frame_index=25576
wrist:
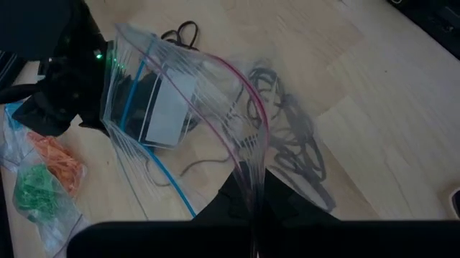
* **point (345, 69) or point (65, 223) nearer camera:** point (345, 69)
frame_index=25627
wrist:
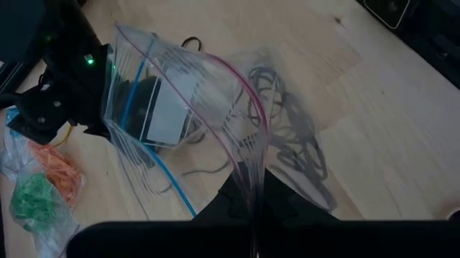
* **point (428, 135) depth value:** 0.188 m
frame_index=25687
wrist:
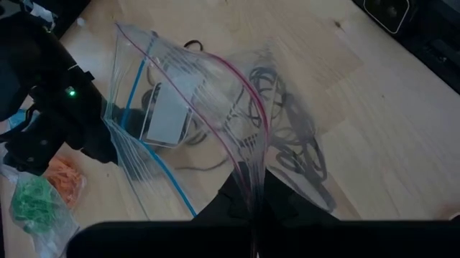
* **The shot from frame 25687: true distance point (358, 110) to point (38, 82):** 0.286 m
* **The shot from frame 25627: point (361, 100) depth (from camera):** 0.214 m
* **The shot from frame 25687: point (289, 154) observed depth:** 0.233 m
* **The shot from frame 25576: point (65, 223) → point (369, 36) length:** 0.491 m
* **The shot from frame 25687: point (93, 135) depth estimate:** 0.240 m
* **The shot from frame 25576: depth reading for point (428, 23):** 0.190 m
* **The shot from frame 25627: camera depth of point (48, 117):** 0.207 m
